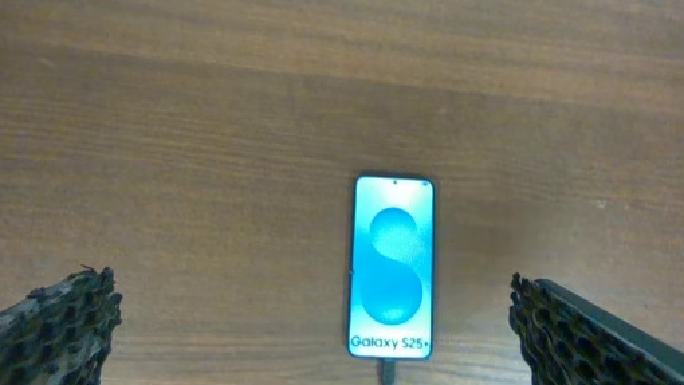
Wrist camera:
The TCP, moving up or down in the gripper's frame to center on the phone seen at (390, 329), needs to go 24.0 centimeters down.
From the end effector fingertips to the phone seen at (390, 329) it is 31.8 centimeters.
